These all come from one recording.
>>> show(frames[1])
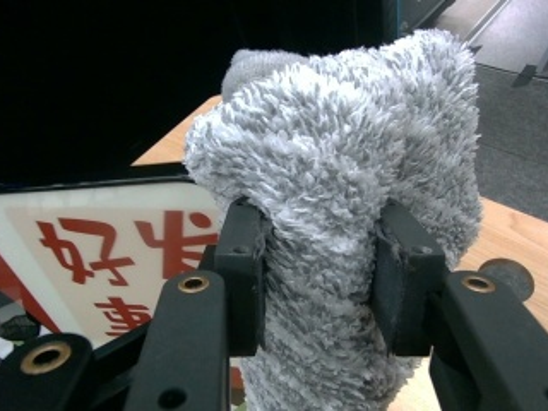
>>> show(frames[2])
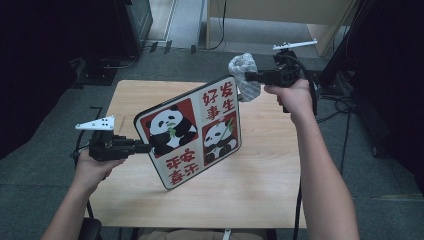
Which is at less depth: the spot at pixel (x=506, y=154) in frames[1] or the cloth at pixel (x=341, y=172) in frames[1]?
the cloth at pixel (x=341, y=172) in frames[1]
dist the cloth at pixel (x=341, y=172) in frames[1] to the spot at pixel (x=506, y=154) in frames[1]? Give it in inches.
around 53 inches
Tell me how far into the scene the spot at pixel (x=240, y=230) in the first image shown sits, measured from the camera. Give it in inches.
around 3 inches
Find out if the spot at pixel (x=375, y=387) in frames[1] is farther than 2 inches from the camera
yes
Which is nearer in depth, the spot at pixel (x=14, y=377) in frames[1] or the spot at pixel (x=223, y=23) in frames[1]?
the spot at pixel (x=14, y=377) in frames[1]
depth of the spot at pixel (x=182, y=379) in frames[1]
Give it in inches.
around 2 inches
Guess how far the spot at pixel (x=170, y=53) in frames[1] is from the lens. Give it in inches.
around 51 inches
